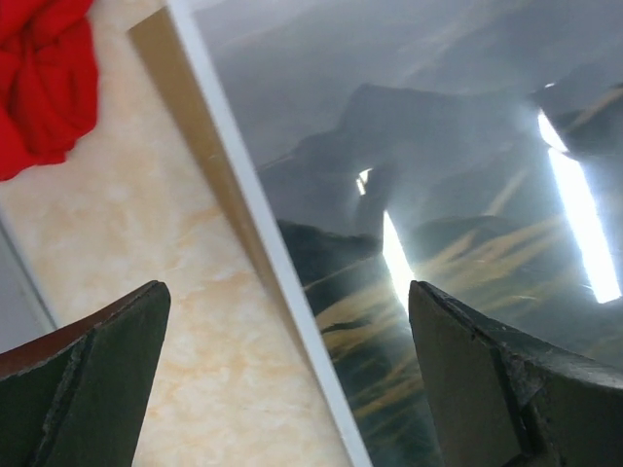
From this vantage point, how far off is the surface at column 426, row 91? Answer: 26.1 cm
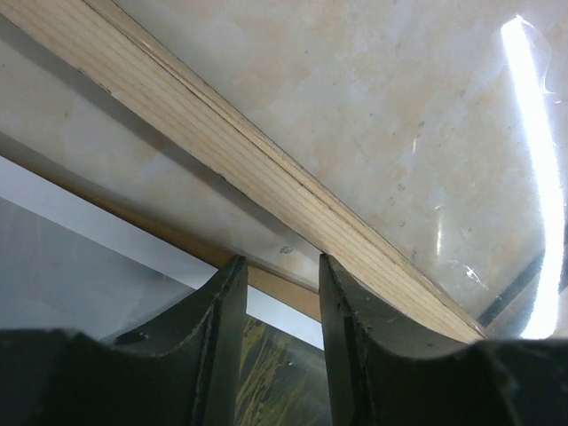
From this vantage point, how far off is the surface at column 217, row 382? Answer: 8.2 cm
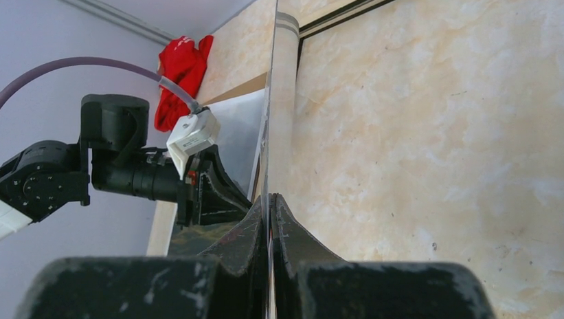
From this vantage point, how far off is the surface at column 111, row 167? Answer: 35.3 cm
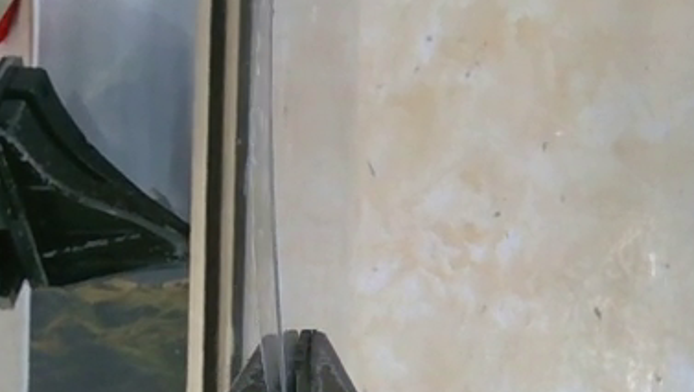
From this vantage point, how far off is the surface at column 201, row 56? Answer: 41.2 cm
